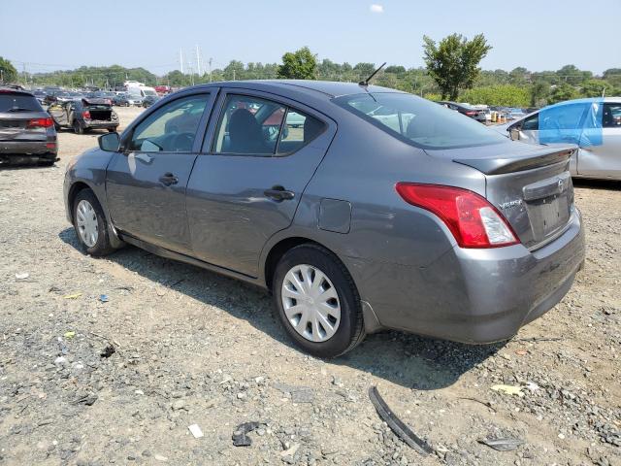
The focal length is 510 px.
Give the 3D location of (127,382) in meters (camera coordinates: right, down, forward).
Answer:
(-1.07, 0.88, 3.01)

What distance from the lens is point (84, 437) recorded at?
2.53m

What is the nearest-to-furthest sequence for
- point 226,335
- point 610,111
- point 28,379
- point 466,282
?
point 466,282
point 28,379
point 226,335
point 610,111

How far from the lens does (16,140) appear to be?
1047 cm

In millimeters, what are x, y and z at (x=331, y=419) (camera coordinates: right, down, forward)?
(109, 979, 2688)

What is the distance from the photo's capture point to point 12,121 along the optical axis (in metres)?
10.4

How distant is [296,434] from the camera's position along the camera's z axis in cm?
257

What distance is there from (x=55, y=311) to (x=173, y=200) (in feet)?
4.09

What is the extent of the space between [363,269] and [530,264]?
864 mm

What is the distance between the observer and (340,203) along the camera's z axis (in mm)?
2895

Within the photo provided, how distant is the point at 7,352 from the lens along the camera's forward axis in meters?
3.33

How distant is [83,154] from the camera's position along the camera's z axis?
5.16 metres

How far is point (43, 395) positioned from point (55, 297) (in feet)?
5.02

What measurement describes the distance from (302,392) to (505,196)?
60.7 inches

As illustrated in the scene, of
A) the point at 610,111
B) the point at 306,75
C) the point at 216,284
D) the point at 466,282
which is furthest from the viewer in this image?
the point at 306,75

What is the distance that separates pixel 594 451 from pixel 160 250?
3.36 m

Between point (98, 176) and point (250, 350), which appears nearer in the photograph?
point (250, 350)

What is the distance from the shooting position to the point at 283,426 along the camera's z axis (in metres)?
2.63

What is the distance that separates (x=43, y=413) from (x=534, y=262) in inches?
107

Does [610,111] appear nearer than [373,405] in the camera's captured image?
No

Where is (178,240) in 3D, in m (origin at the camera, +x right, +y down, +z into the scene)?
(-1.04, 0.06, 4.04)

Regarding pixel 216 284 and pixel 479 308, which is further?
pixel 216 284

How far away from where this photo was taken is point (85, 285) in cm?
450
